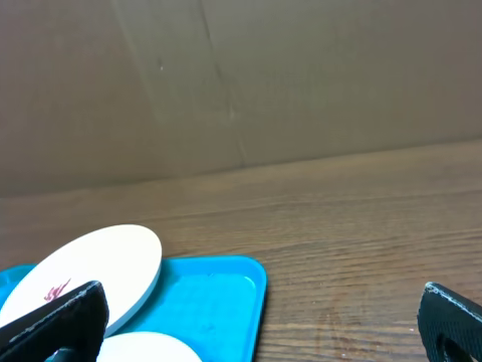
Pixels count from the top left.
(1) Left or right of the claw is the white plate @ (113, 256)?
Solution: left
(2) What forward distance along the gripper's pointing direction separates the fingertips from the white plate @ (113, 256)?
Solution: 27.7 cm
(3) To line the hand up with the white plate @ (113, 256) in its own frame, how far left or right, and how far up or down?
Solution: left: 19.8 cm; down: 20.2 cm
